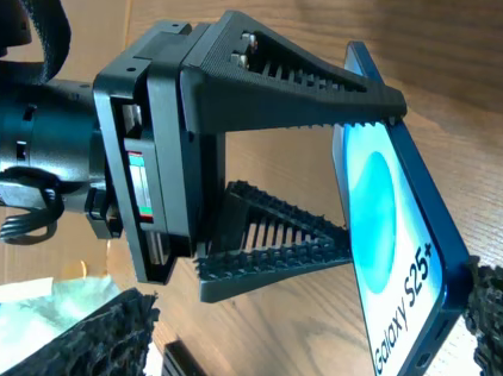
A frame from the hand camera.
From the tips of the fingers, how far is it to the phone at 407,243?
approximately 4.5 cm

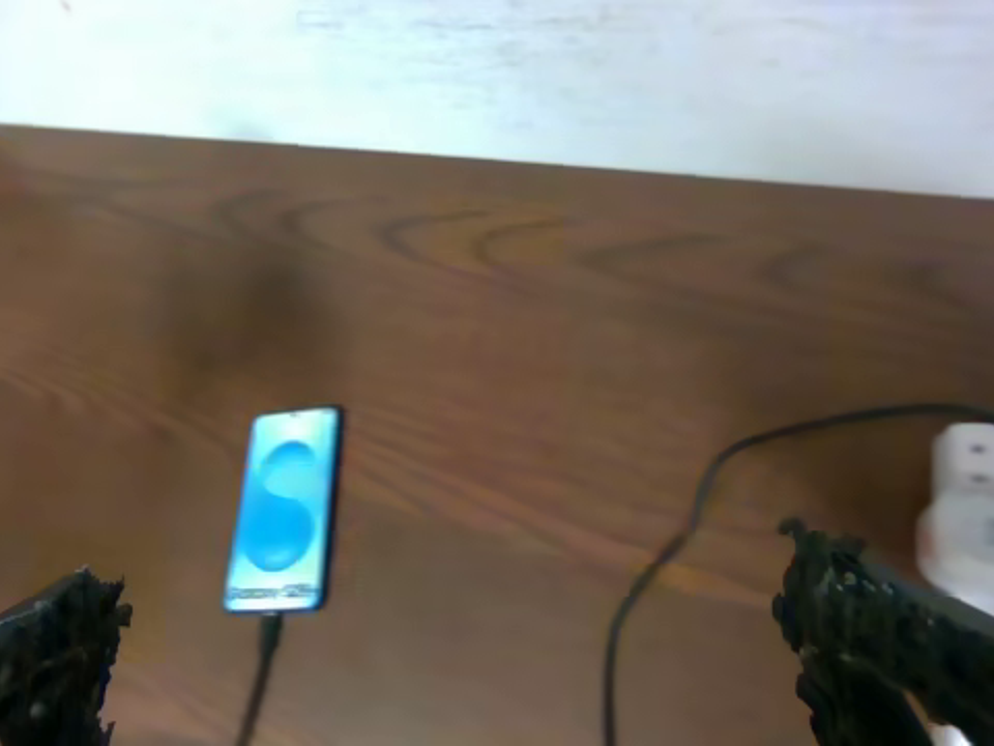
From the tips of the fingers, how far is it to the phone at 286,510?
approximately 42.2 cm

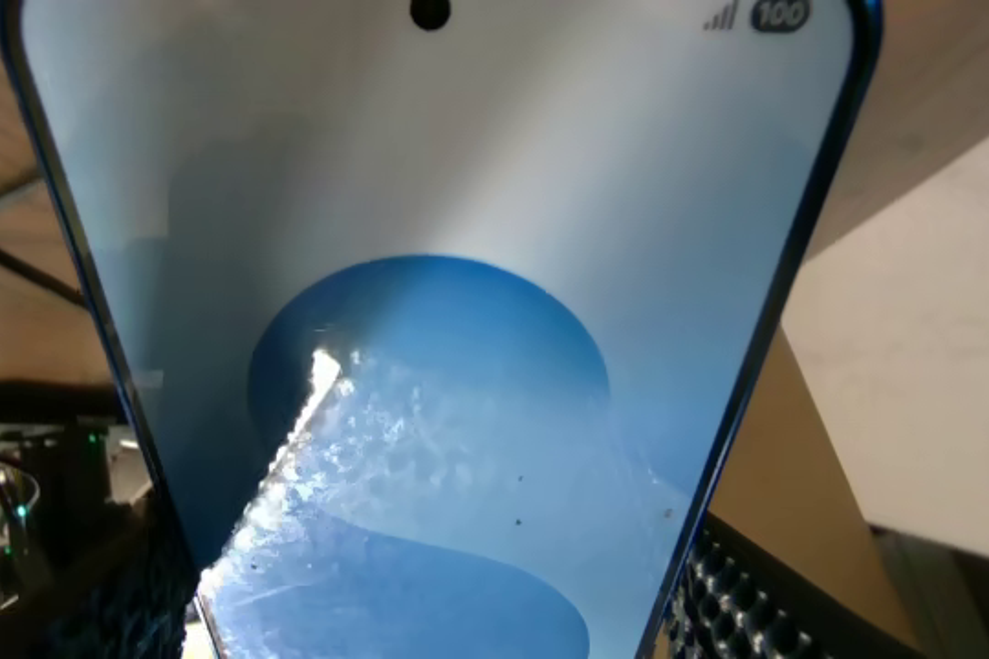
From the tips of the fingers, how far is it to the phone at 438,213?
approximately 5.6 cm

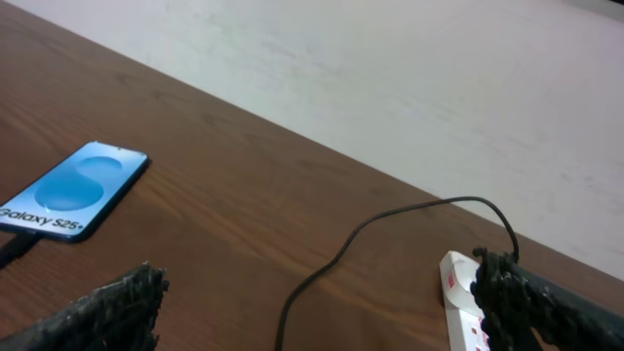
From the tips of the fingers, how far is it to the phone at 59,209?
approximately 30.0 cm

